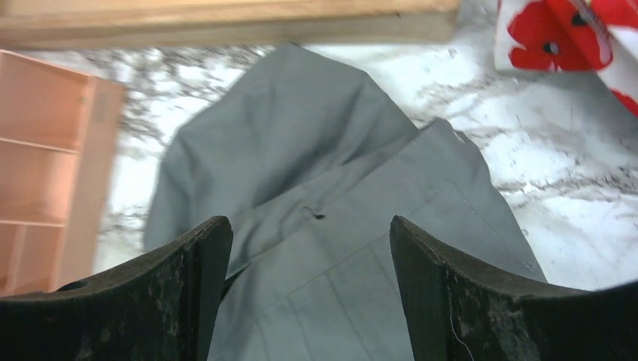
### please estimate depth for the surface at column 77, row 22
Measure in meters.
Along the camera's viewing axis, the surface at column 77, row 22 is 0.333 m out.

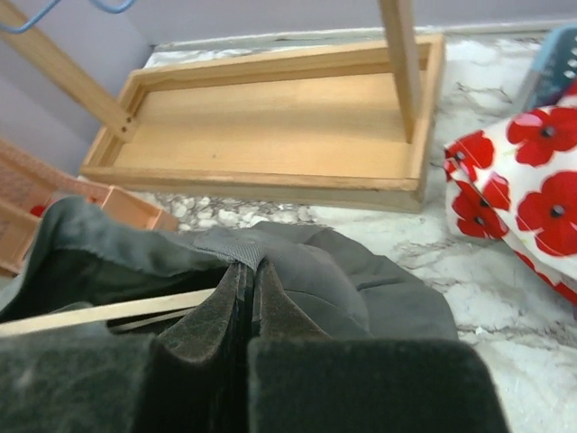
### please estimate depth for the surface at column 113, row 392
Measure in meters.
Along the camera's viewing axis, the surface at column 113, row 392 is 0.030 m out.

